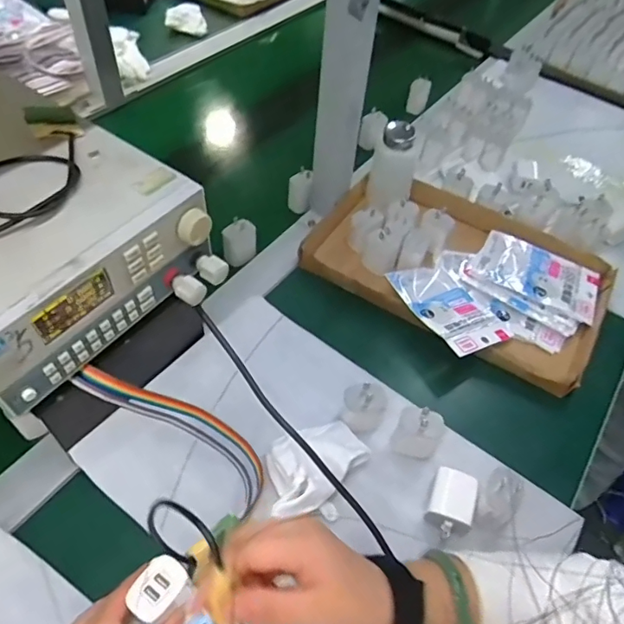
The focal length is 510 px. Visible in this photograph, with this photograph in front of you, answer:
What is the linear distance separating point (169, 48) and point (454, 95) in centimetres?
55.5

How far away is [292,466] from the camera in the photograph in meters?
0.46

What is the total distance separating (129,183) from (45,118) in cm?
10.4

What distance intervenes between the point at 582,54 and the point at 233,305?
0.87 m

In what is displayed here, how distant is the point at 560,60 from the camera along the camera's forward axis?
995mm

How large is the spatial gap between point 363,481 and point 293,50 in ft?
3.56

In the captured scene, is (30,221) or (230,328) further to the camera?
(230,328)

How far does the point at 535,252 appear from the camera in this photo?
0.68 metres

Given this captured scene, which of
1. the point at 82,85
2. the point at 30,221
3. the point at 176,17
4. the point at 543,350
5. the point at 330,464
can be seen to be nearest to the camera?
the point at 30,221

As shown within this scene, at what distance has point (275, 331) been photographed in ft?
1.91

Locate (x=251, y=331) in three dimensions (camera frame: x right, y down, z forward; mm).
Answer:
(-69, 23, 582)

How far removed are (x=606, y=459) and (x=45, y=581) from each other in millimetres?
995

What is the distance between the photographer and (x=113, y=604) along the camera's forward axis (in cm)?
35.8

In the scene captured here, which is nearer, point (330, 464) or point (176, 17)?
point (330, 464)

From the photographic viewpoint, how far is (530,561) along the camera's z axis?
0.41m

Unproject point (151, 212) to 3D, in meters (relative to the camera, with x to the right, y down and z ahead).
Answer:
(-0.127, -0.078, 0.409)

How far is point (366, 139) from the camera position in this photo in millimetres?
830

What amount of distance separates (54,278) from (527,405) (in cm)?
49.6

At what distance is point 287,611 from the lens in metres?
0.30

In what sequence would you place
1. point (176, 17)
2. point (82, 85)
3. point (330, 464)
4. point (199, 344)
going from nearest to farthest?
point (330, 464) < point (199, 344) < point (82, 85) < point (176, 17)

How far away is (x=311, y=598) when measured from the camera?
1.005ft

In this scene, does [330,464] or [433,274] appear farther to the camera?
[433,274]

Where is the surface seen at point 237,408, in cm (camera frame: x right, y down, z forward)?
(-7.8, 10.3, 53.8)
